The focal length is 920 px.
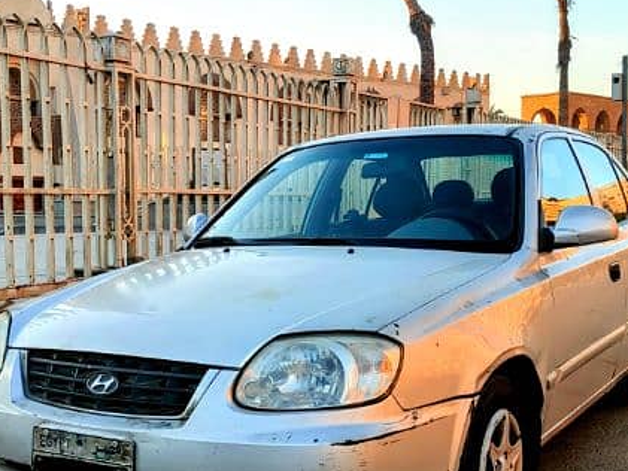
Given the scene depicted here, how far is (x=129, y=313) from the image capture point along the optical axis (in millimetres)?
3001

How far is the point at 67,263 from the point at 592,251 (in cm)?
558

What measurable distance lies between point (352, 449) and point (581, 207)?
1.78 meters

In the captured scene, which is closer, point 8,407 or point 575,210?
point 8,407

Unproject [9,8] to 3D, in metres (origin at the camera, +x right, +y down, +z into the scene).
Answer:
(-14.59, -10.85, 44.88)

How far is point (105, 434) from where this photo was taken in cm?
263

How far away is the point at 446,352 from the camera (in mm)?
2786

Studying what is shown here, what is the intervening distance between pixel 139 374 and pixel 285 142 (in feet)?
29.9

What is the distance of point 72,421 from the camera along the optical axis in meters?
2.72

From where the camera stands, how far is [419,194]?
13.2 ft

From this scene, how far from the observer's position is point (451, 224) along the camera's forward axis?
3774 mm

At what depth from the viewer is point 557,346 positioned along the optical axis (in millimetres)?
3631

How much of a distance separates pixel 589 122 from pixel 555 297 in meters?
53.9

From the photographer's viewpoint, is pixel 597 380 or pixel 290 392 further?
pixel 597 380

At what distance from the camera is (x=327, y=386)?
2590mm

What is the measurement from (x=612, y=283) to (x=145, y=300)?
238 cm

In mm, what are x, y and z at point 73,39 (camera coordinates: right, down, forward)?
(-2214, -1799, 8620)

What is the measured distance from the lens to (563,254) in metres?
3.88

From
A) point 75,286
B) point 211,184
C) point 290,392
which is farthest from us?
point 211,184

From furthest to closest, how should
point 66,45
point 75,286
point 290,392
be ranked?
point 66,45 > point 75,286 > point 290,392

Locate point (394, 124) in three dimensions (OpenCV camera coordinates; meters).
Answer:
(1.23, -1.69, 14.37)

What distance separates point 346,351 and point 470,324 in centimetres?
51

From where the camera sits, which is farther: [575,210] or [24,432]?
[575,210]
